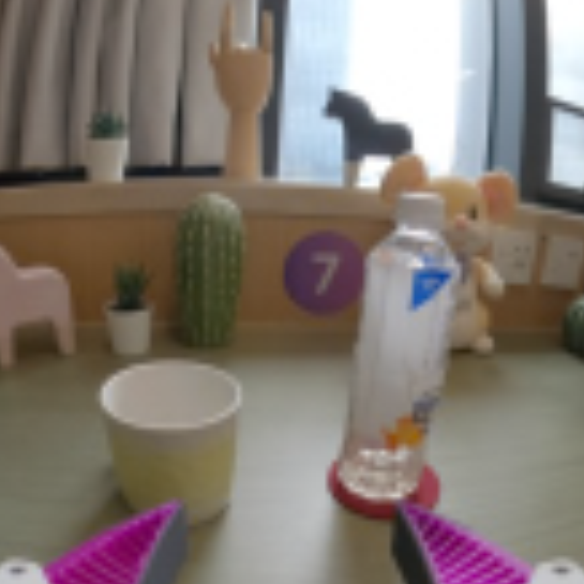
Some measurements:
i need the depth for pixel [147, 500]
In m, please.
Around 0.273 m.

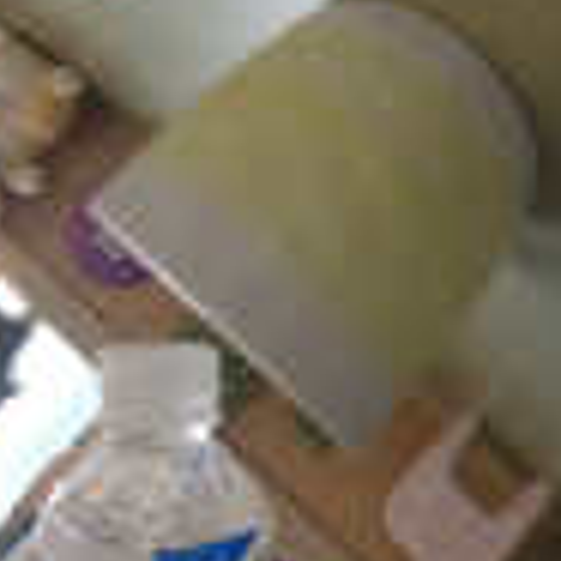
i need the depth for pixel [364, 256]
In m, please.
Around 0.099 m.

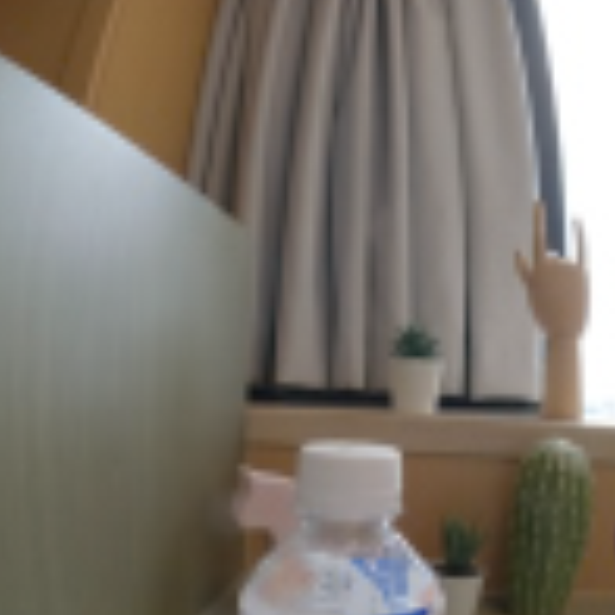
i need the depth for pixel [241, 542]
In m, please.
Around 0.595 m.

